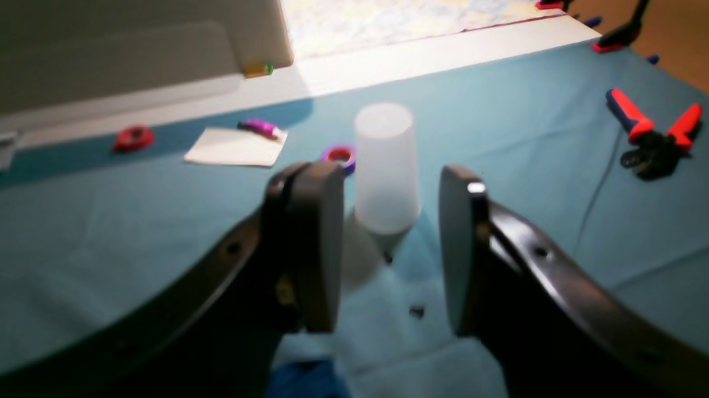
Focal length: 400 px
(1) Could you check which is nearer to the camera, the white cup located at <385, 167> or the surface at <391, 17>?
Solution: The white cup located at <385, 167>
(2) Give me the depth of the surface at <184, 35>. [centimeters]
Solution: 70.0 centimeters
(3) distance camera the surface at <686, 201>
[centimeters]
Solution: 46.6 centimeters
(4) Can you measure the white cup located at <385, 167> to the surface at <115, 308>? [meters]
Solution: 0.309 meters
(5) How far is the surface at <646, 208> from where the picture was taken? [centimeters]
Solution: 46.4 centimeters
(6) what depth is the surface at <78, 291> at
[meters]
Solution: 0.444 meters
